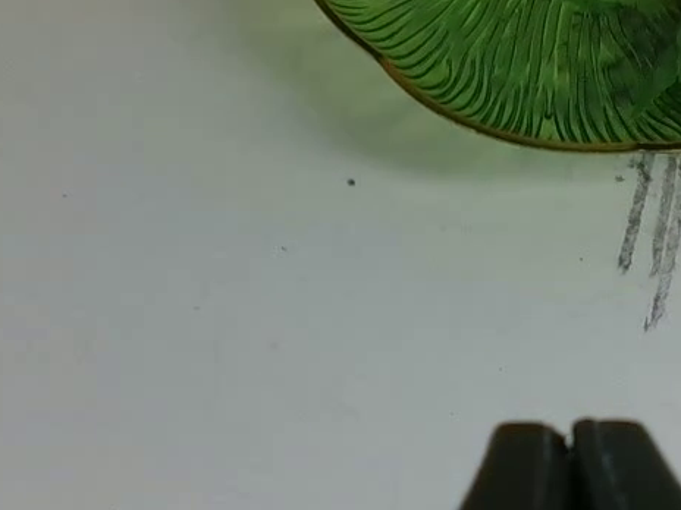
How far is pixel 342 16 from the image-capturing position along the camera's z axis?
1.507 ft

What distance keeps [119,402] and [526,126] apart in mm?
166

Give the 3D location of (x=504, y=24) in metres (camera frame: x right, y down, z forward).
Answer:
(0.059, -0.084, 0.475)

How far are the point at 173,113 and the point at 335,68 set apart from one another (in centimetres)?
6.1

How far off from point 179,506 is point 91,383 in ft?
0.178

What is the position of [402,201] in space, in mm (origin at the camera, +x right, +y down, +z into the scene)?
(22, -19, 468)

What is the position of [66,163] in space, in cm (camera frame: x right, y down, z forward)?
(-9.8, -3.4, 50.3)

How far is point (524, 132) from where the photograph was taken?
0.434 metres

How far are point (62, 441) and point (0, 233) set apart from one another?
0.081 metres

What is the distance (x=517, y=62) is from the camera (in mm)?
464

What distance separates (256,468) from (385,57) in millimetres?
144

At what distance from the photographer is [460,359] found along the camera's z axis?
0.446 m

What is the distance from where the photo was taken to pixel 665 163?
450mm

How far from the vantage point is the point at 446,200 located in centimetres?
46.5

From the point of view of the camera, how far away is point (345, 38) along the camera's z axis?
493mm

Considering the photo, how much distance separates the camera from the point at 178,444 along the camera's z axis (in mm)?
461

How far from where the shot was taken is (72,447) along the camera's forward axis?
46.9cm

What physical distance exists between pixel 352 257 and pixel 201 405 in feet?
0.232
